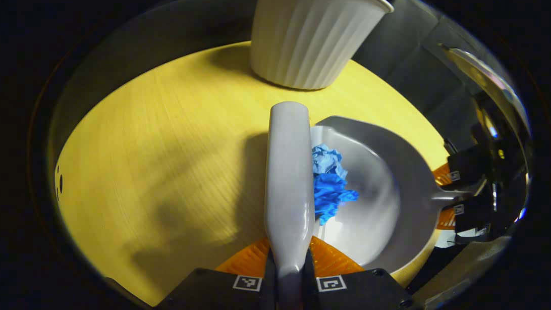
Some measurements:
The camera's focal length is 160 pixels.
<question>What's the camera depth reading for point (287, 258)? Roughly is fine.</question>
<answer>~88 mm</answer>
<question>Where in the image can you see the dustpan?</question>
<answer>(397, 191)</answer>
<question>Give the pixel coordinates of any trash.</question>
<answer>(329, 183)</answer>
